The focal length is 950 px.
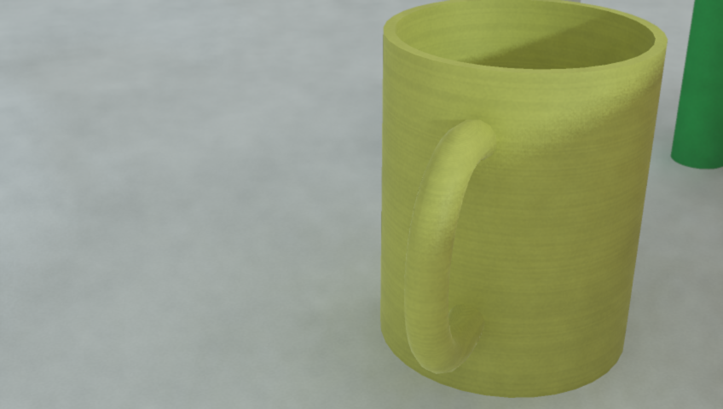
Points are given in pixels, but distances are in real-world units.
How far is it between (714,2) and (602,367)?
6.83 inches

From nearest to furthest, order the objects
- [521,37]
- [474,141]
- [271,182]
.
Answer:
[474,141] → [521,37] → [271,182]

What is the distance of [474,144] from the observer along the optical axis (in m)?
0.21

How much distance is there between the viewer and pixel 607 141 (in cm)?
22.5

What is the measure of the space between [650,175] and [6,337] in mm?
251

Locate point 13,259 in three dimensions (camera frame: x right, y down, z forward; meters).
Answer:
(-0.118, 0.019, 0.321)

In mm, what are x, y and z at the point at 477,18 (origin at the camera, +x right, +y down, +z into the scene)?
(34, -55, 277)

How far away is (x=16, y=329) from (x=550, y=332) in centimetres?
15.6

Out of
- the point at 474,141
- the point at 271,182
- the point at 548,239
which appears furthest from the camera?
the point at 271,182

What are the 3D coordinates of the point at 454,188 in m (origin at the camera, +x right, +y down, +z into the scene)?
(0.020, -0.003, 0.201)

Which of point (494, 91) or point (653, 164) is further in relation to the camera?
point (653, 164)

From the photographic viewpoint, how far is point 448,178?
20.1 cm

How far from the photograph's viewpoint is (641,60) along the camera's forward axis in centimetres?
22.2

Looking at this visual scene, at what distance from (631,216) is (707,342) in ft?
0.19

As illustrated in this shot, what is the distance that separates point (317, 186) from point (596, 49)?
0.456 feet

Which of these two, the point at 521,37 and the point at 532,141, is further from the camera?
the point at 521,37

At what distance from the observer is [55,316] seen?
0.948ft

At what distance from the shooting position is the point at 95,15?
0.61 metres

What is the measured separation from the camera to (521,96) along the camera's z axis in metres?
0.22

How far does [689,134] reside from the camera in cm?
38.6

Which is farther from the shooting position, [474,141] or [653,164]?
[653,164]

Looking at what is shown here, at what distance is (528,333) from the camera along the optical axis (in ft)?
0.80

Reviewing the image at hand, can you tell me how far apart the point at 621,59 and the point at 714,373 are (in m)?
0.09
